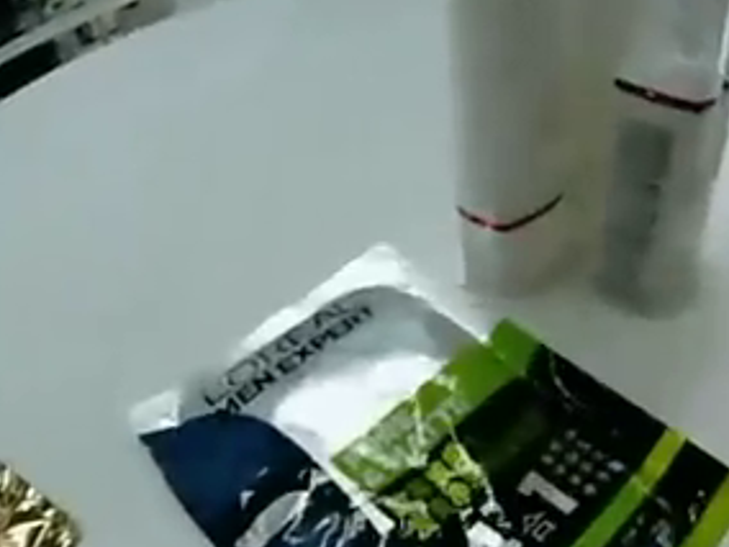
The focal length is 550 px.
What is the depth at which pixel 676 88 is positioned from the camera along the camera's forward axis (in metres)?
0.123

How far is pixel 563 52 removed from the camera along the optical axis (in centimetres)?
13.6

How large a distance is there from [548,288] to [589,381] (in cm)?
4.4

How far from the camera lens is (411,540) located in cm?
12.4

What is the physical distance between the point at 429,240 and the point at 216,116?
0.242 meters

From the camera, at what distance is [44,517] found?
148 mm

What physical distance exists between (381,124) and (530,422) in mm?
229

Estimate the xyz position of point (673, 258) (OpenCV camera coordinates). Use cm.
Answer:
(10.1, -0.8, 15.9)

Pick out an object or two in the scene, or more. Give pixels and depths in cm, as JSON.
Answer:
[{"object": "white table", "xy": [93, 242], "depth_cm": 27.7}, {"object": "smaller bottles", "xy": [671, 114], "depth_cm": 12.8}, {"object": "tall white tube", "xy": [509, 11], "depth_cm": 12.7}, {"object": "flat sachet", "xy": [440, 512], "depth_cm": 12.9}]

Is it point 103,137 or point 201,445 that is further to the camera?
point 103,137

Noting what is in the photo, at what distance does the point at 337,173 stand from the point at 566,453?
0.192 m

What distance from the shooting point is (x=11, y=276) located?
275mm

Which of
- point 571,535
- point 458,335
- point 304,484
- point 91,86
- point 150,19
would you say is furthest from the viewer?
point 150,19

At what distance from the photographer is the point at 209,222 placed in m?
0.268

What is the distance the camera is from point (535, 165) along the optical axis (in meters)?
0.156

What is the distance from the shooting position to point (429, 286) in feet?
0.656

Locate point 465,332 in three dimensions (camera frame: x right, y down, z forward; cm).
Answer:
(3.4, 1.9, 17.8)

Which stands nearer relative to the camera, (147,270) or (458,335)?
(458,335)
